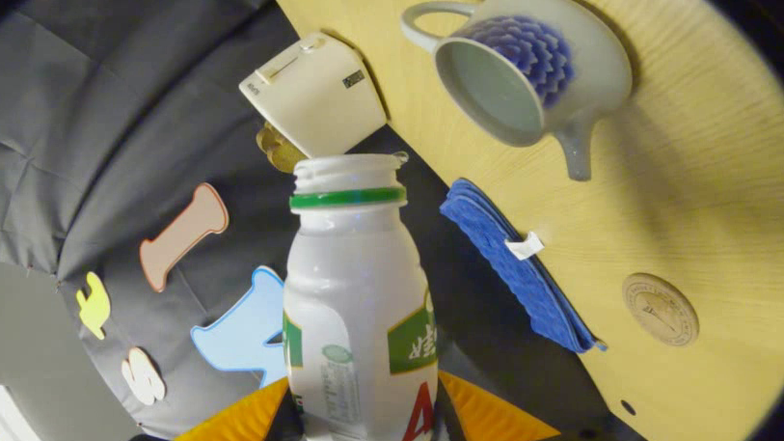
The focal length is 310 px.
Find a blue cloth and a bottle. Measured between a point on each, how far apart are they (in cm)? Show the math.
Blue cloth: at (469, 208), depth ≈ 43.1 cm
Bottle: at (357, 303), depth ≈ 9.4 cm
Offset across the image ≈ 17.9 cm
Depth offset = 43.1 − 9.4 = 33.7 cm
Distance = √(offset across the image² + depth offset²) = √(17.9² + 33.7²) = 38.2 cm
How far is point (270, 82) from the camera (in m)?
0.35
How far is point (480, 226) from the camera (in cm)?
43.4
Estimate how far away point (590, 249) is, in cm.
24.6
